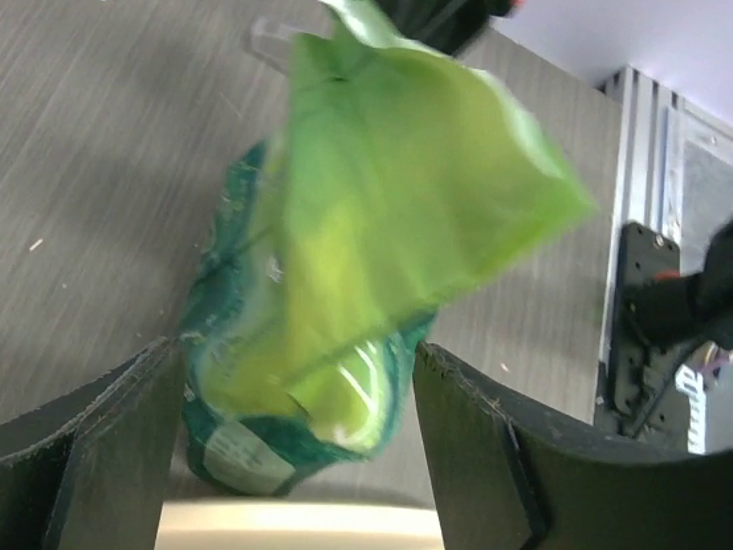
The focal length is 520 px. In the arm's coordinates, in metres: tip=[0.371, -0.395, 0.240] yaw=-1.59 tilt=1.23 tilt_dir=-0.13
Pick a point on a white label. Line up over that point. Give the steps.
White label: pixel (239, 460)
Going straight down, the gripper lands at: (256, 385)
Error right in the image: about 0.009 m (measured parallel to the ground, though from here the point appears left of the landing spot)
Error up in the image: about -0.026 m
Image right, in the arm's axes = (cos(yaw), sin(yaw)) = (cos(-1.59), sin(-1.59)) = (-0.019, -1.000)
Image up, in the arm's axes = (-sin(yaw), cos(yaw)) = (1.000, -0.019)
Move = error right * image right + error up * image up = 0.009 * (-0.019, -1.000) + (-0.026) * (1.000, -0.019) = (-0.026, -0.009) m
Target = tip + move = (0.371, -0.395) + (-0.026, -0.009) = (0.345, -0.404) m
Distance to move = sqrt((-0.026)^2 + (-0.009)^2) = 0.028 m
Already lined up (within 0.02 m)? 0.028 >= 0.02, so no
